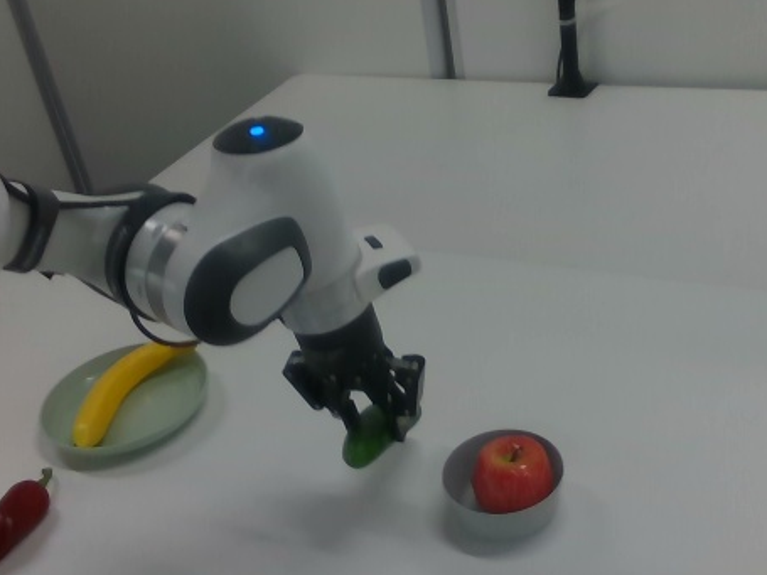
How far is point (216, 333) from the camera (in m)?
0.755
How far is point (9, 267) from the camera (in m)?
0.738
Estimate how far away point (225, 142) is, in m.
0.769
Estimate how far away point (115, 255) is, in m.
0.782
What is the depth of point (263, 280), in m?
0.758
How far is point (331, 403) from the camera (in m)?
0.979
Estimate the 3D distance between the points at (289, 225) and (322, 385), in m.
0.260
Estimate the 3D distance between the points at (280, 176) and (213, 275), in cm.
9.2
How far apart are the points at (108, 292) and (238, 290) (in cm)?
13.0
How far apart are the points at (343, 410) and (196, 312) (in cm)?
27.8
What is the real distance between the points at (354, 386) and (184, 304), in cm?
25.2
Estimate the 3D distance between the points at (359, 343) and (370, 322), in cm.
2.0
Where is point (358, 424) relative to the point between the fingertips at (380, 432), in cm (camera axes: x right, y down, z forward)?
-2.2, -0.8, 0.5
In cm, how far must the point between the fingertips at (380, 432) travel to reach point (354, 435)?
2.5
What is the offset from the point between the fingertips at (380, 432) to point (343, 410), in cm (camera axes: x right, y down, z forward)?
-3.5, -2.4, -2.5
